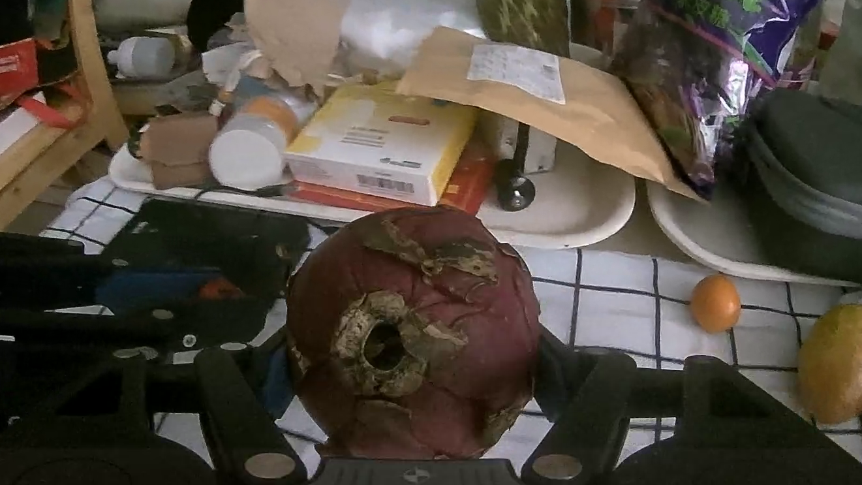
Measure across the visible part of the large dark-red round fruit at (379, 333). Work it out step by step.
Physical span: about 5.8 cm
Edge pixels: (288, 335), (539, 331)
Span in the image = sqrt((539 - 288)^2 + (335 - 331)^2) = 251 px
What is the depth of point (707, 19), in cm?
24.0
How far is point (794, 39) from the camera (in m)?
0.235
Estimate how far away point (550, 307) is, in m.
0.247
